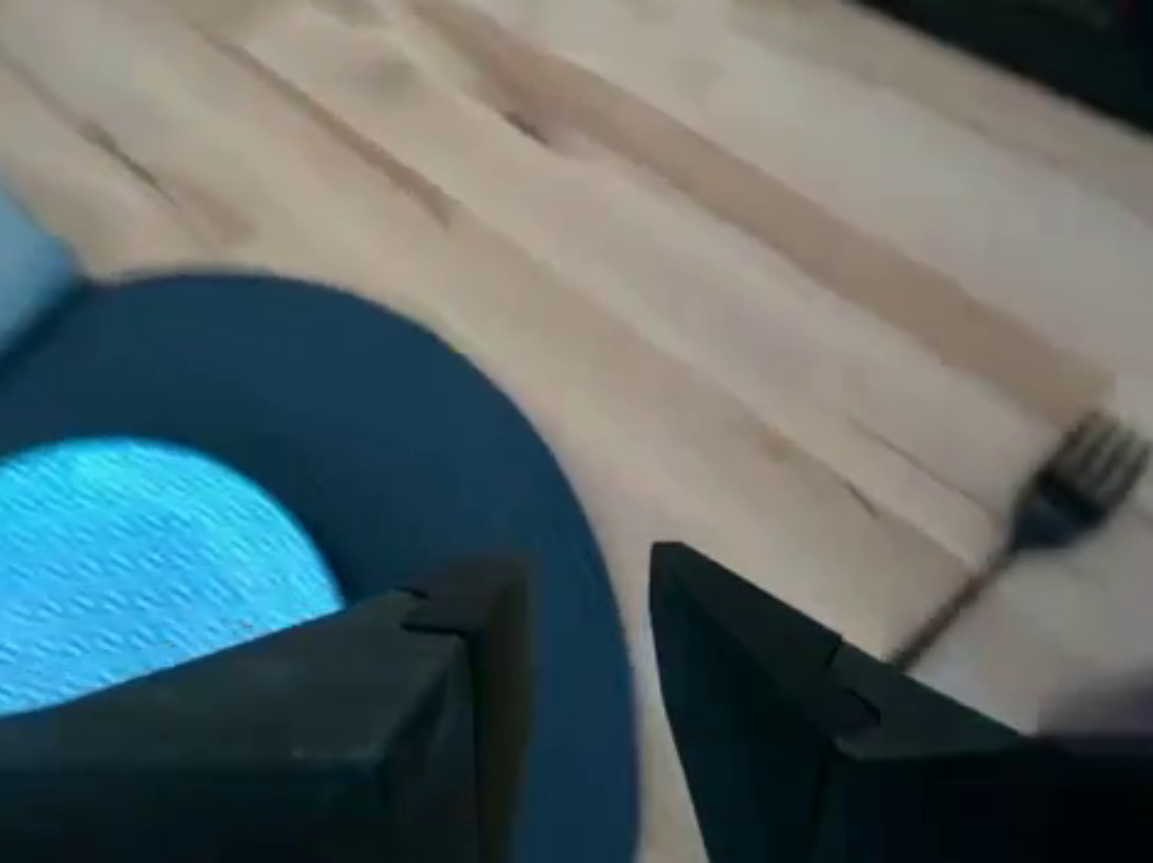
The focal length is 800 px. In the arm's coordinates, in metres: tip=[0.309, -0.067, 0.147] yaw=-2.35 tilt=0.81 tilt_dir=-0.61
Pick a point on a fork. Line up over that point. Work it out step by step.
Fork: at (1070, 479)
Going straight down, the gripper lands at: (640, 708)
Error right in the image ≈ 0.140 m
Error up in the image ≈ 0.066 m
Image right, in the arm's axes = (cos(yaw), sin(yaw)) = (cos(-2.35), sin(-2.35)) = (-0.703, -0.711)
Image up, in the arm's axes = (-sin(yaw), cos(yaw)) = (0.711, -0.703)
Move = error right × image right + error up × image up = 0.140 × (-0.703, -0.711) + 0.066 × (0.711, -0.703) = (-0.051, -0.146) m
Target = tip + move = (0.309, -0.067) + (-0.051, -0.146) = (0.258, -0.213) m
Length of the move = √((-0.051)² + (-0.146)²) = 0.155 m
Lined up to begin with (within 0.02 m)? 0.155 ≥ 0.02, so no
